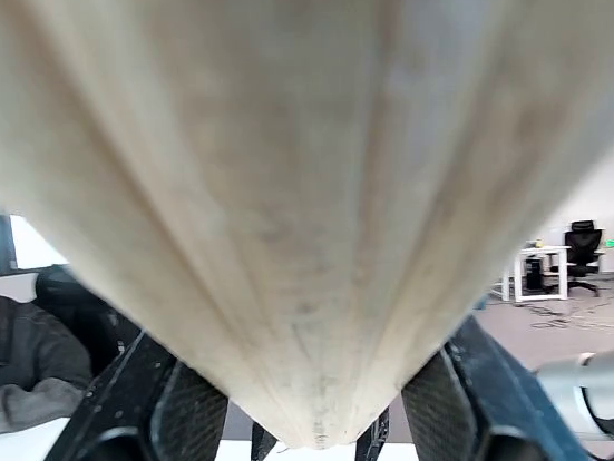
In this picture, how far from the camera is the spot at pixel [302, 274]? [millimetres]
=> 49 millimetres
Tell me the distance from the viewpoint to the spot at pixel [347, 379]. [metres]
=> 0.066 metres
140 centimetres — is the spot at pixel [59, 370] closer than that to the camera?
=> Yes
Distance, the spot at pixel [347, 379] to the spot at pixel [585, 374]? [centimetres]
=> 32.4 centimetres
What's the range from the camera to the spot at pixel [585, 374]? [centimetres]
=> 27.8 centimetres
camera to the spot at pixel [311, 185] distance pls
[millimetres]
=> 42 millimetres
